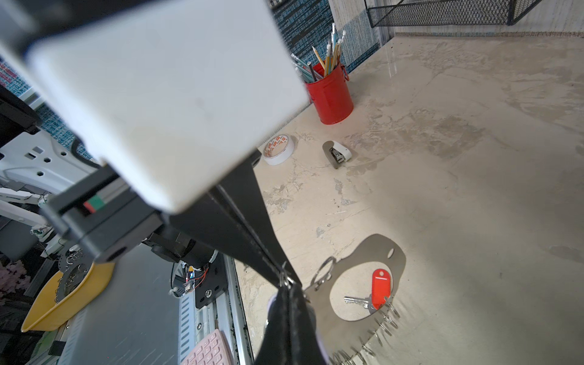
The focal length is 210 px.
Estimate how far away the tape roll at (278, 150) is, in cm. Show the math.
True size ≈ 8.8 cm
Opposite edges: (265, 161), (291, 138)
Size in pixels = sqrt((291 - 265)^2 + (161 - 138)^2) = 35 px
Distance = focal length * true size / size in pixels = 210 * 8.8 / 35 = 52.8 cm
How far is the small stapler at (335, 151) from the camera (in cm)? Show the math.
True size ≈ 5.8 cm
Opposite edges: (327, 141), (343, 161)
Size in pixels = sqrt((343 - 327)^2 + (161 - 141)^2) = 26 px
Distance = focal length * true size / size in pixels = 210 * 5.8 / 26 = 46.8 cm
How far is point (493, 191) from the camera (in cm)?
27.2
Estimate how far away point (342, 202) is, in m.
0.379
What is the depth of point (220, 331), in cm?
35.2
